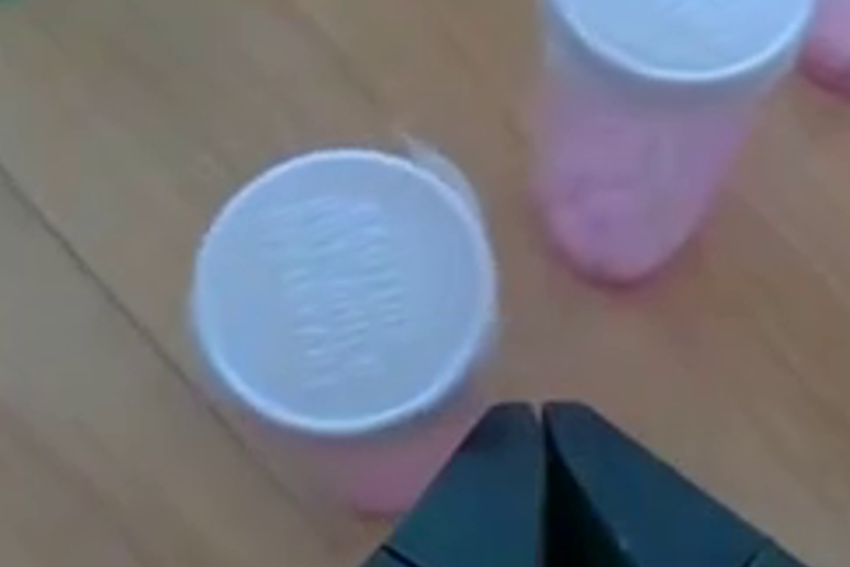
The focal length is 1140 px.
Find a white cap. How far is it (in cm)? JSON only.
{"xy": [341, 285], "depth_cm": 10.0}
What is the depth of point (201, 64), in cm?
17.9
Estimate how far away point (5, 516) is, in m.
0.298
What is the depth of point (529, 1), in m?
0.183
